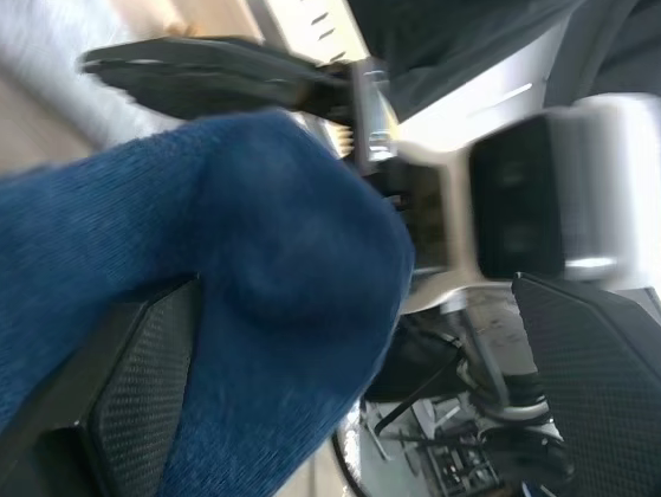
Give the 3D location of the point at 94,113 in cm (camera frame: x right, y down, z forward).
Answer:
(-7.8, -4.5, 15.0)

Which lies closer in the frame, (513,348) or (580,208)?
(580,208)

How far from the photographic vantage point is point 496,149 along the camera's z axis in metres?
0.12

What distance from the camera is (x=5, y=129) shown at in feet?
0.39

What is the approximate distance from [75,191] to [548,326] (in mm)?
95

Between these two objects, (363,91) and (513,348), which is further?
(513,348)

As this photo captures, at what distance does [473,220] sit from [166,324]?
84mm

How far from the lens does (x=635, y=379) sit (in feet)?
0.21

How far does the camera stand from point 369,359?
0.325 feet

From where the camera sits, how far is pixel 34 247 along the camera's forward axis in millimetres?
81

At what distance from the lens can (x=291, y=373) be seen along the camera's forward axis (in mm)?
96

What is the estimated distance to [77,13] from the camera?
15.9 centimetres

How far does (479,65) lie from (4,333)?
2.383 ft

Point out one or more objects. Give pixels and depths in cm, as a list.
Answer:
- royal blue sock (233, 311): 9.8 cm

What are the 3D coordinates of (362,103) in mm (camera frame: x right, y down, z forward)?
(9, -41, 133)

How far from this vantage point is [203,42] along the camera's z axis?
0.11m

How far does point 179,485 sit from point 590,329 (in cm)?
7.5

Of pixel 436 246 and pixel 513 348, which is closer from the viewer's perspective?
pixel 436 246
